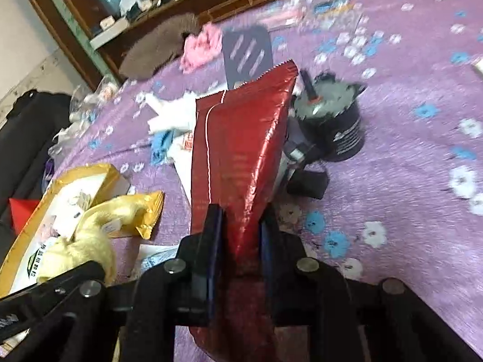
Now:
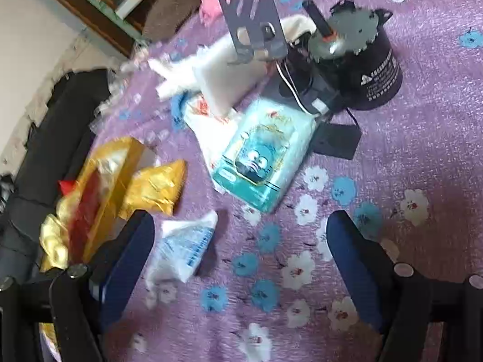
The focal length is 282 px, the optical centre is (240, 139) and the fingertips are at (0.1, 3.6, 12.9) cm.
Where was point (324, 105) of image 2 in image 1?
[302, 155]
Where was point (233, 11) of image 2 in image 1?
[234, 66]
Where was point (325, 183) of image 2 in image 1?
[298, 217]
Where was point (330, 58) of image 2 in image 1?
[313, 117]
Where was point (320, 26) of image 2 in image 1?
[308, 91]
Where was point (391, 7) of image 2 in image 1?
[361, 80]
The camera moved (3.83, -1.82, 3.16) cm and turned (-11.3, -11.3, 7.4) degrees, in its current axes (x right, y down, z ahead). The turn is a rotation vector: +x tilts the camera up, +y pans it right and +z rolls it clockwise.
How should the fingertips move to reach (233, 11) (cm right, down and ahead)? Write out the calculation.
Match in image 1: (234, 66)
Lens distortion: small
Corrected for the turn = (234, 66) rotated by (11.3, 11.3, -7.4) degrees = (278, -1)
Disparity in x = 278 - 233 = 45 px
Pixels from centre = 278 - 240 = 38 px
Depth = (focal length × move right - pixels from centre × move ahead) / disparity = (282 × 3.83 - 38 × 3.16) / 45 = (1080.06 - 120.08) / 45 = 959.98 / 45 = 21.3 cm
Right of the camera ≈ -0.6 cm
Down from the camera ≈ -10.5 cm
Offset = (right, down, depth) - fingertips = (-0.6, -10.5, 21.3) - (0.1, 3.6, 12.9) = (-0.7, -14.1, 8.4) cm
Would closing now pinch that exact spot? no
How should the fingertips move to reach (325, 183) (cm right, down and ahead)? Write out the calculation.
Match in image 1: (298, 217)
Lens distortion: small
Corrected for the turn = (298, 217) rotated by (11.3, 11.3, -7.4) degrees = (363, 151)
Disparity in x = 363 - 325 = 38 px
Pixels from centre = 363 - 240 = 123 px
Depth = (focal length × move right - pixels from centre × move ahead) / disparity = (282 × 3.83 - 123 × 3.16) / 38 = (1080.06 - 388.68) / 38 = 691.38 / 38 = 18.2 cm
Right of the camera ≈ 5.7 cm
Down from the camera ≈ 3.0 cm
Offset = (right, down, depth) - fingertips = (5.7, 3.0, 18.2) - (0.1, 3.6, 12.9) = (5.6, -0.6, 5.3) cm
Would closing now pinch that exact spot? no
